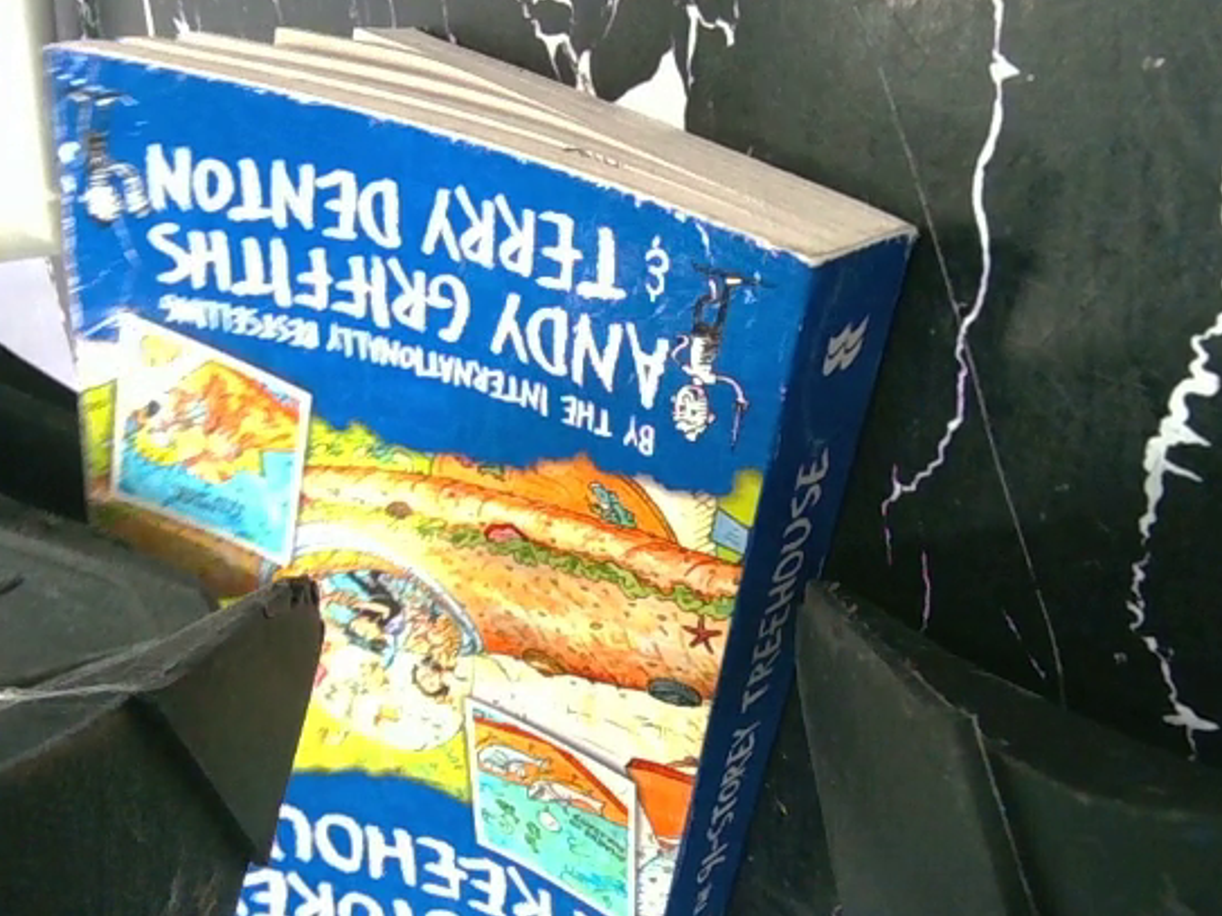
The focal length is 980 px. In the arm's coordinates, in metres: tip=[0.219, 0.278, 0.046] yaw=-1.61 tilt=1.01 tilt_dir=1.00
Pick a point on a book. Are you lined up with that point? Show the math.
Book: at (478, 327)
Going straight down, the gripper lands at: (556, 598)
Gap right in the image ≈ -0.011 m
Gap up in the image ≈ 0.041 m
Image right, in the arm's axes = (cos(yaw), sin(yaw)) = (cos(-1.61), sin(-1.61)) = (-0.039, -0.999)
Image up, in the arm's axes = (-sin(yaw), cos(yaw)) = (0.999, -0.039)
Move = gap right * image right + gap up * image up = -0.011 * (-0.039, -0.999) + 0.041 * (0.999, -0.039) = (0.041, 0.009) m
Target = tip + move = (0.219, 0.278) + (0.041, 0.009) = (0.260, 0.287) m
Length of the move = sqrt(0.041^2 + 0.009^2) = 0.042 m
Lined up (within 0.02 m)? 0.042 >= 0.02, so no
